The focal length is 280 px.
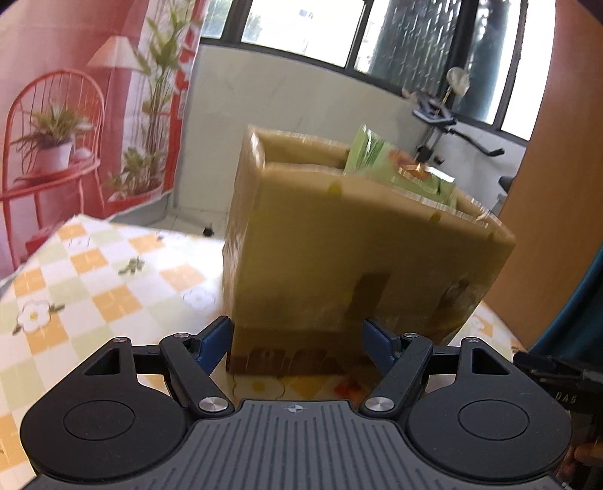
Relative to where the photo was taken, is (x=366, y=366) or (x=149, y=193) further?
(x=149, y=193)

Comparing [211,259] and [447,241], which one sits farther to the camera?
[211,259]

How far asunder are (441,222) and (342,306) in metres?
0.11

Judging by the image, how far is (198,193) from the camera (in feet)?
5.17

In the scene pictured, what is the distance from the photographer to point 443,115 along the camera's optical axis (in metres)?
1.22

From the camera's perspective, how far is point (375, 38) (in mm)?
1354

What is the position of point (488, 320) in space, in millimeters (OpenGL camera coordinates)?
(403, -140, -479)

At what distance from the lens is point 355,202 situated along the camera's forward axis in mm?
182

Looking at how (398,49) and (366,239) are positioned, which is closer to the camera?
(366,239)

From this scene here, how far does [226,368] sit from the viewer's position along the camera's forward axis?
267 mm

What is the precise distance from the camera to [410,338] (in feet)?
0.32

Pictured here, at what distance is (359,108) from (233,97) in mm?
725

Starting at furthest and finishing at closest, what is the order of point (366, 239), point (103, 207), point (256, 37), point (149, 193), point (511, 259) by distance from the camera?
1. point (256, 37)
2. point (149, 193)
3. point (103, 207)
4. point (511, 259)
5. point (366, 239)

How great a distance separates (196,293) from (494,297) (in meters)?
0.66

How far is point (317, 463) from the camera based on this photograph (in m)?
0.04

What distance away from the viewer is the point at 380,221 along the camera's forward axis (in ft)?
0.63

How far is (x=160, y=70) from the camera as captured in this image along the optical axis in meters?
0.87

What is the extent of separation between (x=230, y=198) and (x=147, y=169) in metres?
0.61

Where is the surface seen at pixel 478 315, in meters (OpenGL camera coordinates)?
(0.381, -0.128, -0.489)

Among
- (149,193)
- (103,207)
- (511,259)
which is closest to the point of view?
(511,259)

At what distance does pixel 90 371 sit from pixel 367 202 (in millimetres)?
178

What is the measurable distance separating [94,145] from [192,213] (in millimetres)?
829

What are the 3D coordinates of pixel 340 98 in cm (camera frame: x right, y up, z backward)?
(24.8, 89.0, -142.0)
